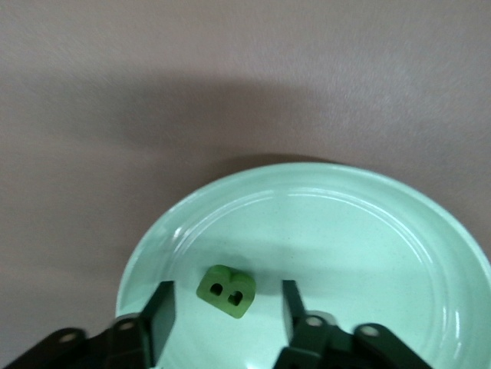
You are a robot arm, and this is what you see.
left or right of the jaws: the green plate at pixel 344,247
right
